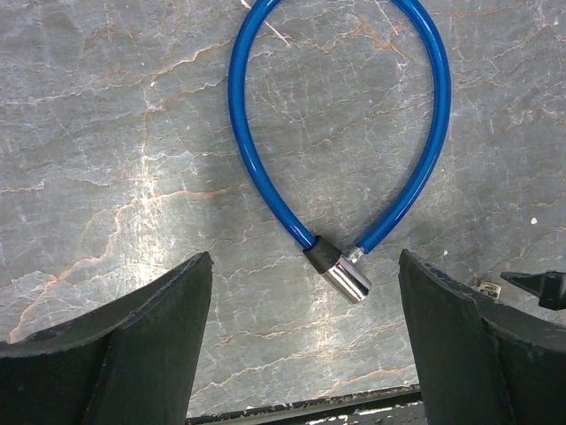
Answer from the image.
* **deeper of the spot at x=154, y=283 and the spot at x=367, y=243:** the spot at x=367, y=243
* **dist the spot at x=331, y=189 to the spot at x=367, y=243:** 5cm
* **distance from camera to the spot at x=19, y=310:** 28cm
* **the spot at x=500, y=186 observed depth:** 33cm
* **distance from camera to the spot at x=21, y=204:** 27cm
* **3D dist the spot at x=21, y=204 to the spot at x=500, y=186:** 38cm
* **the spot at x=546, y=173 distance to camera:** 34cm
